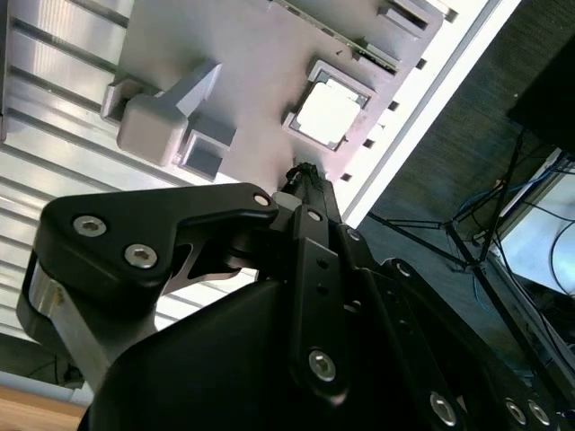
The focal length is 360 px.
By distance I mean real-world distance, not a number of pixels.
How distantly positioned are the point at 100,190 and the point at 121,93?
123mm

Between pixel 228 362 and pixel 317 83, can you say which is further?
pixel 317 83

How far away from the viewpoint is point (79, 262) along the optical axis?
7.0 centimetres

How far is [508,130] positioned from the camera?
118.7 centimetres

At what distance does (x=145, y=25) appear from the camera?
28.0 cm

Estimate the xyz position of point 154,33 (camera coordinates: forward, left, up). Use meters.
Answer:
(0.282, 0.105, 0.143)

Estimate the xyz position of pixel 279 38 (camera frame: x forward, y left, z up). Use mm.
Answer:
(282, 5, 139)

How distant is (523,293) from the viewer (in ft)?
3.657

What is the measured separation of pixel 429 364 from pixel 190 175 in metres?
0.315

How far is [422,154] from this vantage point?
48.86 inches

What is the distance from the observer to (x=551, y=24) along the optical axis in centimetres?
101.7

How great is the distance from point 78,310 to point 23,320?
3.0 cm

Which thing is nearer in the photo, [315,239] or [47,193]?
[315,239]

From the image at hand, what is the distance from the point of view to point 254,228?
11.0 centimetres

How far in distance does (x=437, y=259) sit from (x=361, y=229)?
14.37 inches

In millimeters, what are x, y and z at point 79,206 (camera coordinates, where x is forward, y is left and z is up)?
(78, 46, 1)

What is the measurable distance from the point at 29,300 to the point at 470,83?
127.8 centimetres

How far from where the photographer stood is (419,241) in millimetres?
1157

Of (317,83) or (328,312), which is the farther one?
(317,83)

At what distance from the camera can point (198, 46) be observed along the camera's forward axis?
0.940 ft

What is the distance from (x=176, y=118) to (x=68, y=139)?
0.718ft

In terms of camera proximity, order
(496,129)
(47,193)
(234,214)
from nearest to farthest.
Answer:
(234,214) < (47,193) < (496,129)

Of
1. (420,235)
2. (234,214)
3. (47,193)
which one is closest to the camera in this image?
(234,214)
